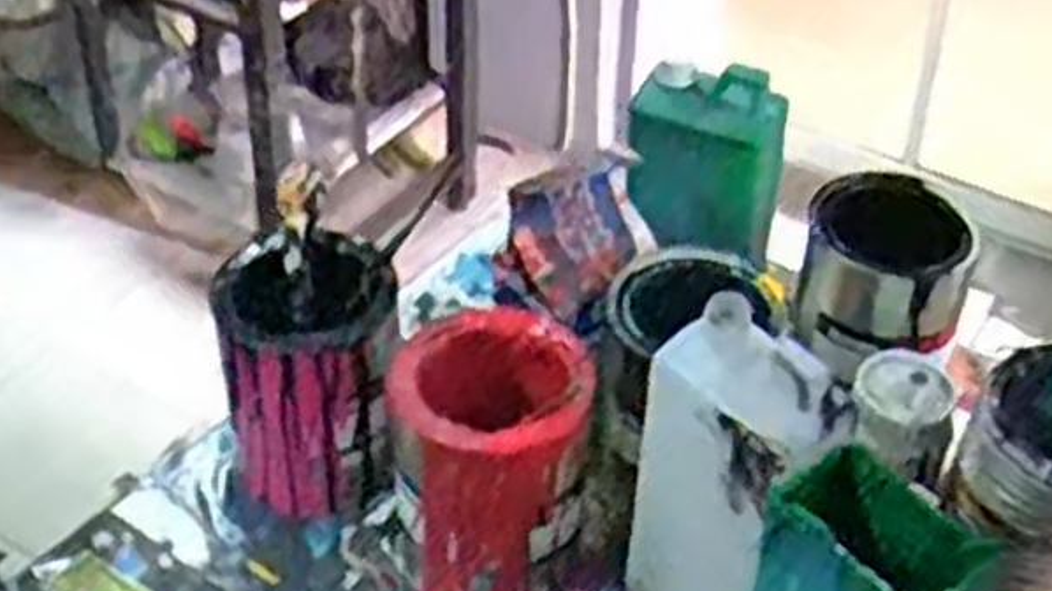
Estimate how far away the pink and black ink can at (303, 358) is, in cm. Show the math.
Endpoints: (286, 233), (331, 520)
True span ~ 17.9 cm
Span in the image = sqrt((331 - 286)**2 + (520 - 233)**2) = 291 px
Focal length ~ 1390 px
Distance from the camera = focal length * true span / span in the image = 1390 * 17.9 / 291 = 85.5 cm
